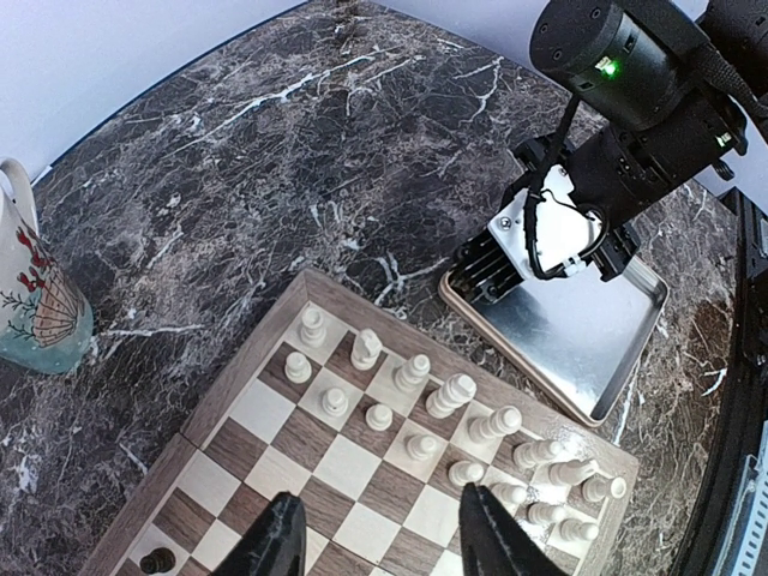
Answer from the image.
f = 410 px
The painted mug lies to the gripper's left.
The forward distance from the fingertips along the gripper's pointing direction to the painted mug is 4.6 in.
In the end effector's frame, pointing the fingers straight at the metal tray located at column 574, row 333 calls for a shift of 6.3 in to the right and 2.8 in down.
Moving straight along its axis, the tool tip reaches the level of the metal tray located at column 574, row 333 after 8.2 in.
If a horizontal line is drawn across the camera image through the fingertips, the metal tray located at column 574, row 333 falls above it.
